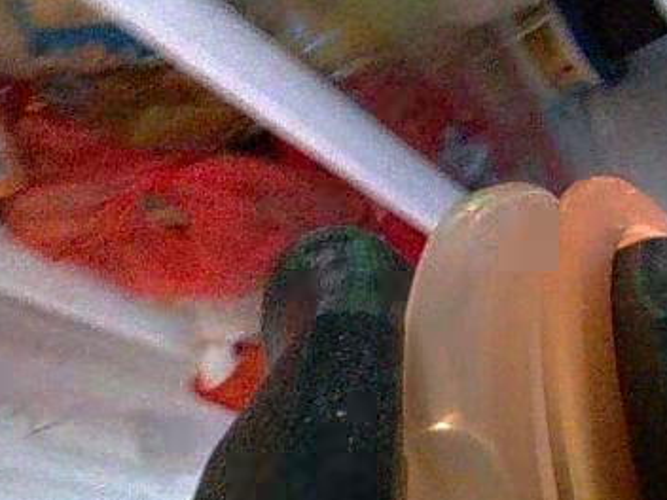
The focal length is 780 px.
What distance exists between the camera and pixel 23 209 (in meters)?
0.430

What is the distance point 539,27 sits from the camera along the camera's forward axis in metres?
0.582

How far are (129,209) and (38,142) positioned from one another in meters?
0.058

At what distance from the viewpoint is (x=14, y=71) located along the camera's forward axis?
414mm

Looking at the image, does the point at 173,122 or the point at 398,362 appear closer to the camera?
the point at 398,362

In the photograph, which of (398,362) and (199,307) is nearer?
(398,362)

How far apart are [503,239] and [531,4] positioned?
52.4cm

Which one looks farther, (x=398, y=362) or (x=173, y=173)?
(x=173, y=173)

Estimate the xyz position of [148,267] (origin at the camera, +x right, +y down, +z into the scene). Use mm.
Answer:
(-98, 10, 437)

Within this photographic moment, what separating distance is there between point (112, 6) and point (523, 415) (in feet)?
0.753

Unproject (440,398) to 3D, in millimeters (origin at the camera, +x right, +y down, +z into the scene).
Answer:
(10, 13, 70)

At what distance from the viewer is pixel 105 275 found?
0.444 meters

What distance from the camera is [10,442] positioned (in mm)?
678

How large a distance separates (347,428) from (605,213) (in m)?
0.049

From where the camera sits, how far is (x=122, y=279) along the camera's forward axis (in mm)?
444

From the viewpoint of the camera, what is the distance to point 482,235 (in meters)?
0.085

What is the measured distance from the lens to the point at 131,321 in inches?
18.15

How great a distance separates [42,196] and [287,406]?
1.306ft

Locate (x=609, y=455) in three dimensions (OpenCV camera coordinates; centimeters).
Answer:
(2.4, 1.8, 6.5)

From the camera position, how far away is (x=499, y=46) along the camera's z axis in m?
0.575
